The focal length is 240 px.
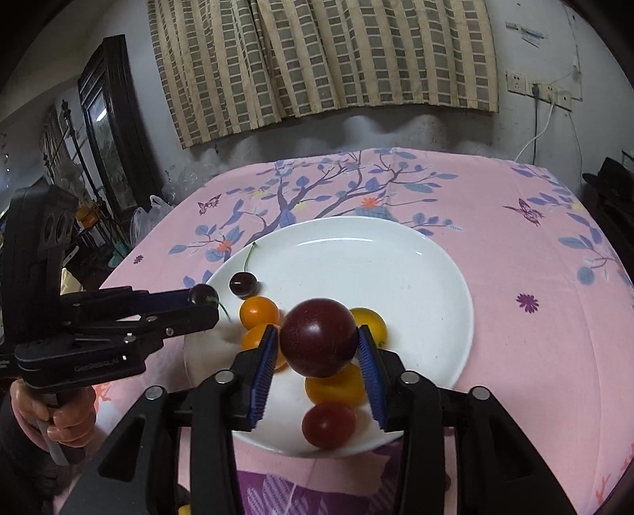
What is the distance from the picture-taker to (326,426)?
0.11m

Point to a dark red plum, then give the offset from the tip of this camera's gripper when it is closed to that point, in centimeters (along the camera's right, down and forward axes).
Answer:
(319, 337), offset (-0.1, -0.7, -2.6)

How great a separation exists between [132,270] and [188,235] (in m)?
0.14

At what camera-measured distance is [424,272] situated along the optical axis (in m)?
0.22

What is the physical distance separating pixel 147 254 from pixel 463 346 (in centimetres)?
51.5

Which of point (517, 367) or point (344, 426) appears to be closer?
point (344, 426)

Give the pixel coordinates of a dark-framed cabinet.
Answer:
[115, 130]

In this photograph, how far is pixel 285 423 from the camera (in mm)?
150

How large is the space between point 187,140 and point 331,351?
4.383 feet

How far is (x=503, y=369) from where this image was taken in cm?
14.2

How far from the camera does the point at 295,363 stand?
111 mm

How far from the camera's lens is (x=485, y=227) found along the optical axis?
0.880ft

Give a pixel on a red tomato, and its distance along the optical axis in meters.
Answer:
(329, 423), 0.114 meters

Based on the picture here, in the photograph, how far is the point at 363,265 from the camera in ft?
0.85

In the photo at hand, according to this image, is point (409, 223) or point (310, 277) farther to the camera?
point (409, 223)

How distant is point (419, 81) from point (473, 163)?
1.622 feet

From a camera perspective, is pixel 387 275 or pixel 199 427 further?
pixel 387 275

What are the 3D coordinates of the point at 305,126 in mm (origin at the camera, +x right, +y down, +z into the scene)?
(-56, -606, 903)

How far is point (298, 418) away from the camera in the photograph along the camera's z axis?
0.15 m

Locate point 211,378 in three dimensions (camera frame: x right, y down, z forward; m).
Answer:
(-0.037, 0.038, 0.073)
